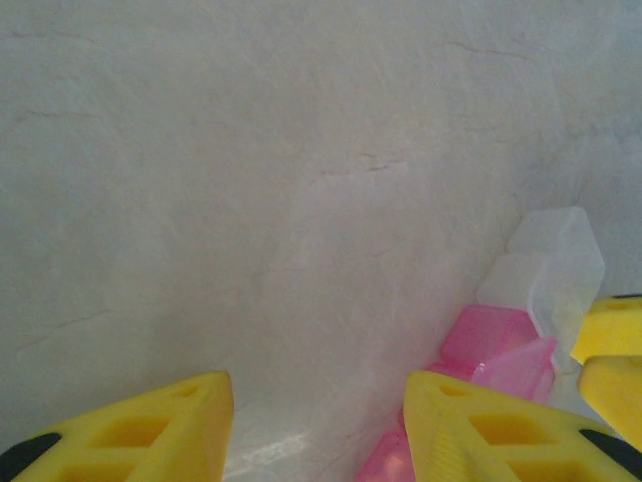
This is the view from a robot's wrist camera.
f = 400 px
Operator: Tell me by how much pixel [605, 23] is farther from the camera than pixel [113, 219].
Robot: about 141 mm
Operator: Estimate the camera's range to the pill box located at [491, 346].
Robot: about 130 mm
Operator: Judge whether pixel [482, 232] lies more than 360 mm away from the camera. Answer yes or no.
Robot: no
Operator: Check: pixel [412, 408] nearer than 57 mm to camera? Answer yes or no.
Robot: no
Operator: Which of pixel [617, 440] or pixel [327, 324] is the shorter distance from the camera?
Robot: pixel [617, 440]
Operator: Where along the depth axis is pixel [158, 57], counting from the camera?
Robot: about 89 mm
